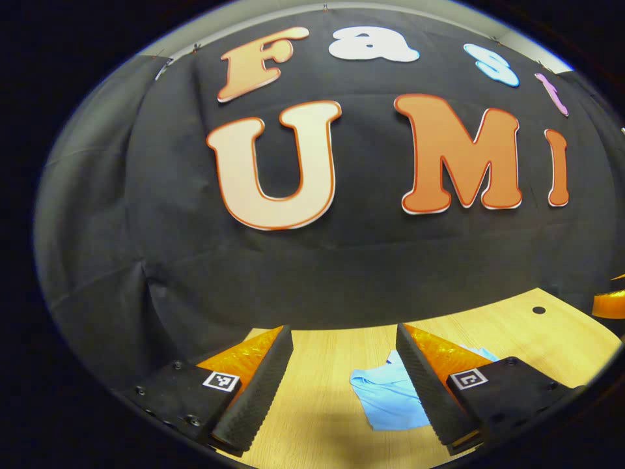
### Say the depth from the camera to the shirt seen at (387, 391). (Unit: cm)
31.6

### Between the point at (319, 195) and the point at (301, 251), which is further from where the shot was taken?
point at (301, 251)

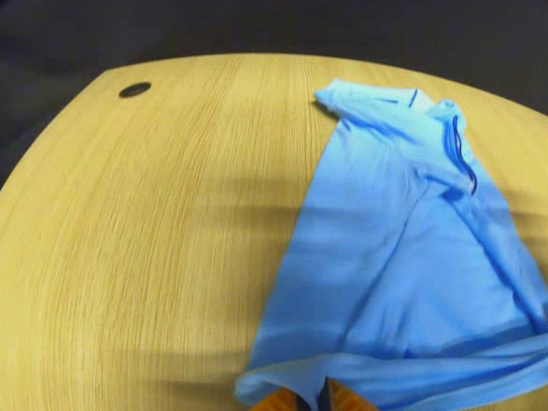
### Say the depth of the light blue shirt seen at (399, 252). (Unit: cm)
23.4

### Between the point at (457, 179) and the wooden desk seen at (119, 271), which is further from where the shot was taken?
point at (457, 179)

